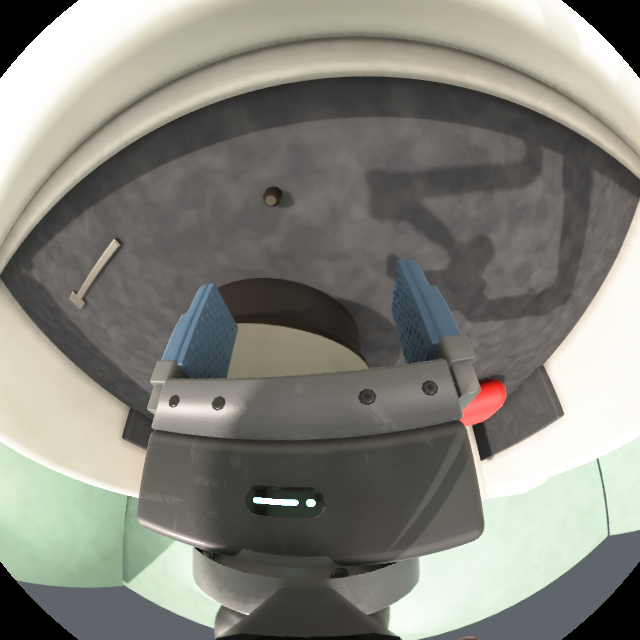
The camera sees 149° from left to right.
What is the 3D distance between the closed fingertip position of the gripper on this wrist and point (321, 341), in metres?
0.176

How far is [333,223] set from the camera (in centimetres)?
28.8

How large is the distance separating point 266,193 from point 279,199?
1.6 cm

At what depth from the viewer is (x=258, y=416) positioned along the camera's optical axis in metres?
0.061

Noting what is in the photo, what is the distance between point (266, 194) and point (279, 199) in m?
0.016

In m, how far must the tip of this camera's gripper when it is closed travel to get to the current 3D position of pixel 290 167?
0.191

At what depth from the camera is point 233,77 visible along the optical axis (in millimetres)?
126

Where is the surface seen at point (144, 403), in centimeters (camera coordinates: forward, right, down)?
(77.5, -72.7, 34.6)

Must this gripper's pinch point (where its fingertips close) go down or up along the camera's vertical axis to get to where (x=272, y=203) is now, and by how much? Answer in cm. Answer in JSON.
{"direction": "up", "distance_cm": 11.7}

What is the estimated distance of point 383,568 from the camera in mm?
30

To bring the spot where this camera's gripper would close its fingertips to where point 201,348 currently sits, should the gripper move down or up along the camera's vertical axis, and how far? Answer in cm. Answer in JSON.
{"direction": "down", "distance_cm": 2.6}

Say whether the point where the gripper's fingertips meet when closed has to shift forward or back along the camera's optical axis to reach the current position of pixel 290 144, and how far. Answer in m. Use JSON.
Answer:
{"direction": "forward", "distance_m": 0.082}

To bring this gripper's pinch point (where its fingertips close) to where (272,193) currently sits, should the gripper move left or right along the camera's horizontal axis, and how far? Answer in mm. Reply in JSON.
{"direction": "left", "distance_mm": 46}

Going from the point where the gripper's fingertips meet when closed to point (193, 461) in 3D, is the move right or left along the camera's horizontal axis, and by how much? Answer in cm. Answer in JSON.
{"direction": "left", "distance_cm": 2.8}

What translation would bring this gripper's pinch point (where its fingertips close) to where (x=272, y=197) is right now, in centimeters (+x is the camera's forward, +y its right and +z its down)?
(10.9, -4.5, -12.2)

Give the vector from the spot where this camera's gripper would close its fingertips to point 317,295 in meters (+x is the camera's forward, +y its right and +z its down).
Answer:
(0.228, 0.003, -0.024)

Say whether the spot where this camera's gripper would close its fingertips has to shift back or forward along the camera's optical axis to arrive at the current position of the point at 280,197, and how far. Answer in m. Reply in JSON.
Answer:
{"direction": "forward", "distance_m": 0.115}

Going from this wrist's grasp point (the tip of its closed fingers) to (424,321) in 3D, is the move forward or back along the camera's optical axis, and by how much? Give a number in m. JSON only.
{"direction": "back", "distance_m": 0.046}

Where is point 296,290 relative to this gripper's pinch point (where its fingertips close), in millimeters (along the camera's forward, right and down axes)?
(214, -27, -30)

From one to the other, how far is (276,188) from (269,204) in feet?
0.073
